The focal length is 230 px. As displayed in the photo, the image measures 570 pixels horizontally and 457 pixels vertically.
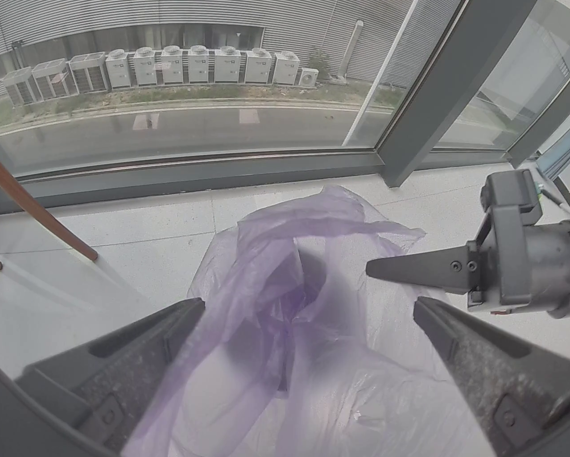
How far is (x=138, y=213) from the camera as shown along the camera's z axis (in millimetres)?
589

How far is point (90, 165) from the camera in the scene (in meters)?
0.532

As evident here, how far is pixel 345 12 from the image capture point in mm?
355

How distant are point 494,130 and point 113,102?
1712mm

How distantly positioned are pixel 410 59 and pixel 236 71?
0.488 meters

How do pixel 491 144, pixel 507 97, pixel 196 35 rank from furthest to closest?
pixel 491 144 → pixel 507 97 → pixel 196 35

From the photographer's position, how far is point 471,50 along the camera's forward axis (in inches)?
14.74

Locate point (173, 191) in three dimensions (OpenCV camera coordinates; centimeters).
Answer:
(-32.1, -9.7, 63.0)

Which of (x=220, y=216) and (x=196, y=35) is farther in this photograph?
(x=220, y=216)

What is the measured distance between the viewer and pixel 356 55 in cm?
45.8

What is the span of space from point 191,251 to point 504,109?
5.019 ft

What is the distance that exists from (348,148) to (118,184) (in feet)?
2.452

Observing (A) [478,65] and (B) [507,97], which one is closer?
(A) [478,65]

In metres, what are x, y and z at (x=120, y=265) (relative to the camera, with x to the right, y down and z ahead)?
(-0.410, 0.104, 0.519)

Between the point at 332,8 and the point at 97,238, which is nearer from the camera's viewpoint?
the point at 332,8

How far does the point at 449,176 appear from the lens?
970 mm

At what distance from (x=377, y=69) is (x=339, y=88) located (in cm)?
12.2

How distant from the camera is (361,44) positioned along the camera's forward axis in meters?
0.433

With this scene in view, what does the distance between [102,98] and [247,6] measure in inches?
14.62

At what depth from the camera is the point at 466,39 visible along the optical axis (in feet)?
1.213

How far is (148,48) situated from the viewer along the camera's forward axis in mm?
334

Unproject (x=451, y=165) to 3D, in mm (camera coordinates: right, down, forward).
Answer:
(864, -304, 998)

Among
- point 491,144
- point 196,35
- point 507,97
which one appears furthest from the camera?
point 491,144
